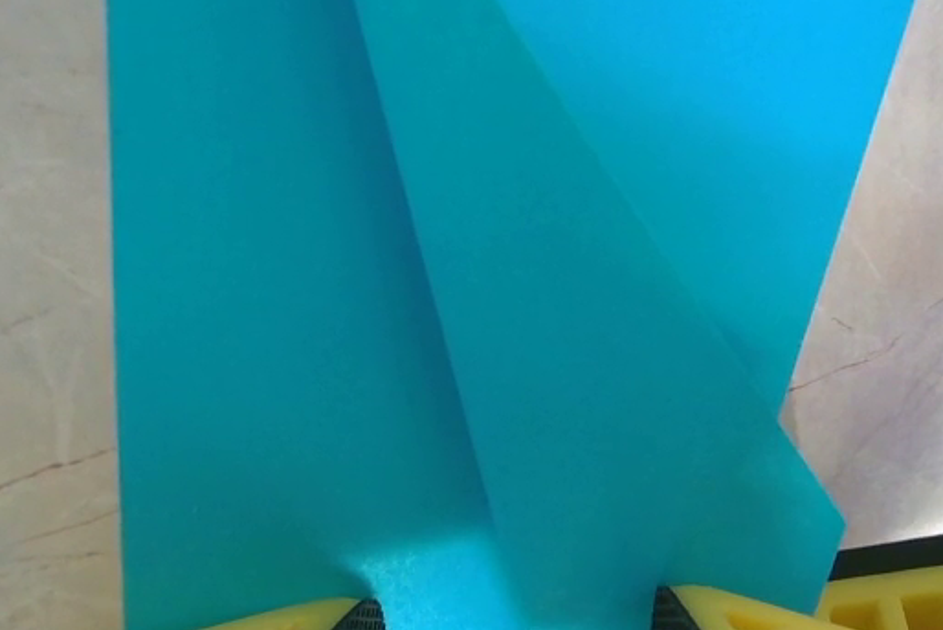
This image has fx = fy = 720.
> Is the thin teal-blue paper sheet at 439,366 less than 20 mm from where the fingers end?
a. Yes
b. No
b. No
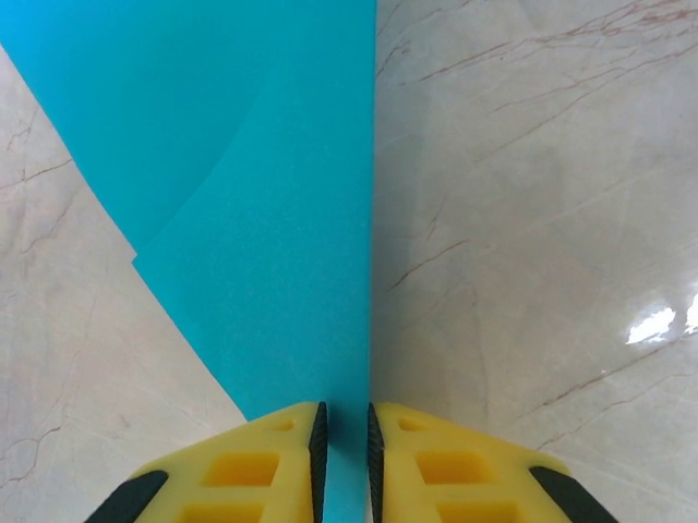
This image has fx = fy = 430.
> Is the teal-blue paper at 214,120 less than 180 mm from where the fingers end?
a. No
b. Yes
b. Yes
